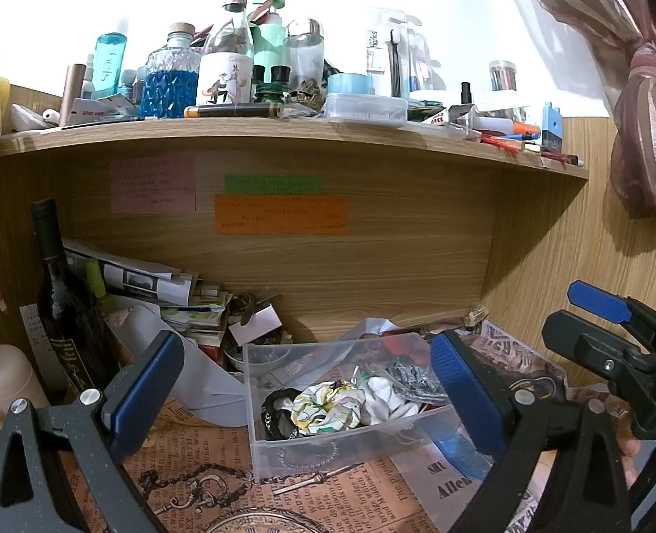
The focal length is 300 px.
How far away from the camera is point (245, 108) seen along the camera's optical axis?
0.198 metres

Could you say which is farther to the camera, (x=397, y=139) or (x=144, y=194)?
(x=144, y=194)

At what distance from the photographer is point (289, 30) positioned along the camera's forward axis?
0.906 feet

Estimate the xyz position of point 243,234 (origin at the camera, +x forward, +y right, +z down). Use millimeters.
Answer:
(445, -130, -49)

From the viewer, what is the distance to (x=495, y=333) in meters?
0.540

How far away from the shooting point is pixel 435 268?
546 mm

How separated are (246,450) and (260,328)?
0.179m

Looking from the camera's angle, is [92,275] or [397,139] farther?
[92,275]

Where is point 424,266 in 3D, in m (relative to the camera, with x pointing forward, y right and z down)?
(0.538, 0.180, 0.001)

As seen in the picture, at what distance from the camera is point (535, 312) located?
438mm

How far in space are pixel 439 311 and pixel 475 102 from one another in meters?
0.405

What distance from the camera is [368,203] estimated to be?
474 mm

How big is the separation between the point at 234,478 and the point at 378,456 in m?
0.160

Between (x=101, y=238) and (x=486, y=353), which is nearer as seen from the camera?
(x=101, y=238)

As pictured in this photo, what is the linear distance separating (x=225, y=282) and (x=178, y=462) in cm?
29.0

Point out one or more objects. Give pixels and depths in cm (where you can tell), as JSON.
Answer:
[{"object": "clear plastic box", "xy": [259, 450]}, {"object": "yellow-and-white floral scrunchie", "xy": [325, 408]}, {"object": "black scrunchie", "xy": [276, 408], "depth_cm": 31.1}, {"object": "beige bottle", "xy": [4, 377]}, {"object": "dark wine bottle", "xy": [65, 304], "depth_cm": 20.2}, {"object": "curtain", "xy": [638, 80]}]

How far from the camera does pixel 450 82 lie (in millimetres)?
451

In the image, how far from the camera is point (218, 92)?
212mm
